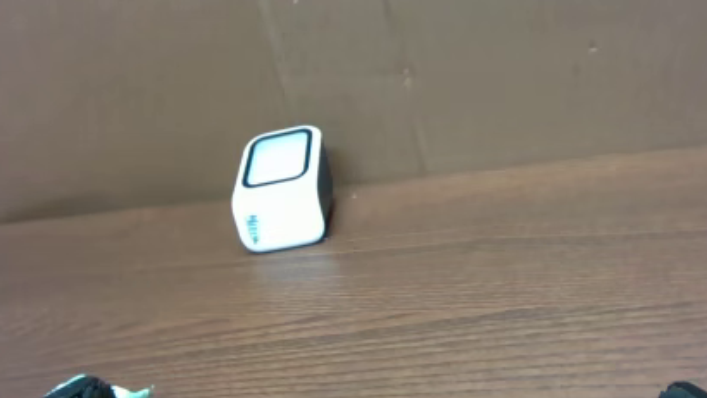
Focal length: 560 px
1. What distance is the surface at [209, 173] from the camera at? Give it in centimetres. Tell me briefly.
Depth: 75.8 cm.
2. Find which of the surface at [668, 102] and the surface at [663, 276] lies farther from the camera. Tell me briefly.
The surface at [668, 102] is the more distant one.
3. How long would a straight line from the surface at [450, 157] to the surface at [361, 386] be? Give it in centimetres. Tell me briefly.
Looks like 33.7 cm.
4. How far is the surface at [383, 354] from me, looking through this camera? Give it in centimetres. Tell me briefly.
It's about 39.1 cm away.
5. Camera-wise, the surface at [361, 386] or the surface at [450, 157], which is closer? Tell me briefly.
The surface at [361, 386] sits closer.
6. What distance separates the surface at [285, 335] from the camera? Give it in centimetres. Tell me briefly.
Estimated at 44.2 cm.
